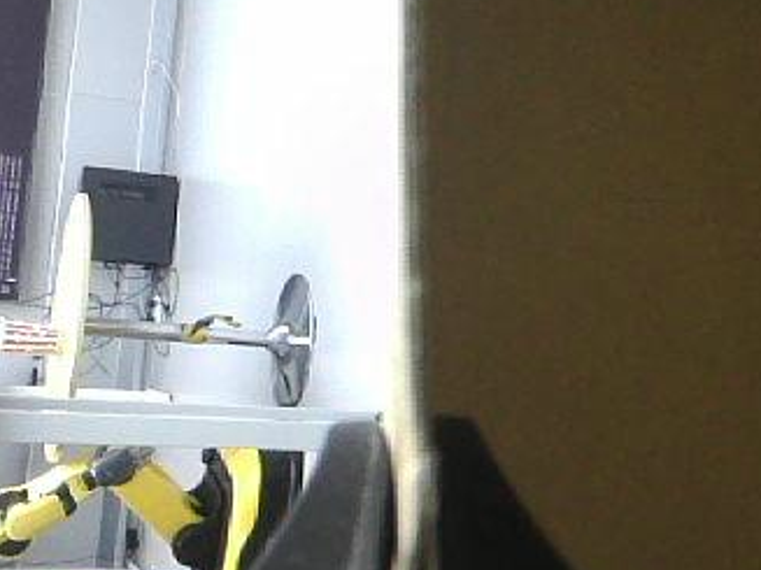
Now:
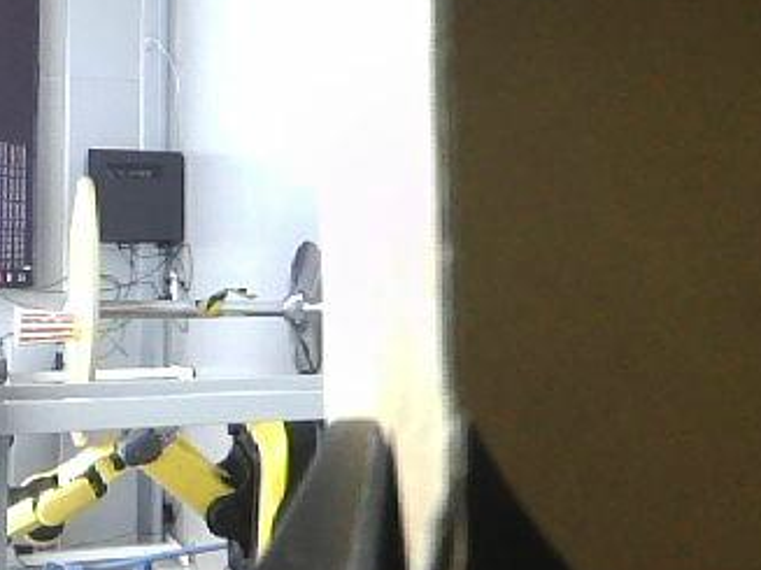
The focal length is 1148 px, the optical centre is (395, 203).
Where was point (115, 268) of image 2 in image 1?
[99, 287]
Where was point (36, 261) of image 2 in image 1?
[21, 274]
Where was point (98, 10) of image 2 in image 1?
[106, 30]
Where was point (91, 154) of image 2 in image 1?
[87, 172]
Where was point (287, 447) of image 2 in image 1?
[260, 479]
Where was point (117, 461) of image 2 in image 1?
[89, 480]
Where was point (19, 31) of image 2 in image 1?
[26, 44]
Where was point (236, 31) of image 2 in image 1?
[241, 61]
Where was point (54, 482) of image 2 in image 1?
[24, 497]
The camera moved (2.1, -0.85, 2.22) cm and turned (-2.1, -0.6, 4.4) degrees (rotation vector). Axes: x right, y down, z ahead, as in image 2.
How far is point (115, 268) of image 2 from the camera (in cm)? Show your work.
Match in image 1: (99, 287)
Lens distortion: small
Corrected for the turn = (99, 287) rotated by (2.1, 0.6, -4.4) degrees = (118, 267)
Disparity in x = 118 - 115 = 3 px, too small to triangulate
Estimated depth ≈ 649.9 cm
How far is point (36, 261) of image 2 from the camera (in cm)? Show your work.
Match in image 1: (21, 274)
Lens distortion: small
Corrected for the turn = (21, 274) rotated by (2.1, 0.6, -4.4) degrees = (40, 260)
Disparity in x = 40 - 36 = 4 px, too small to triangulate
Estimated depth ≈ 622.1 cm
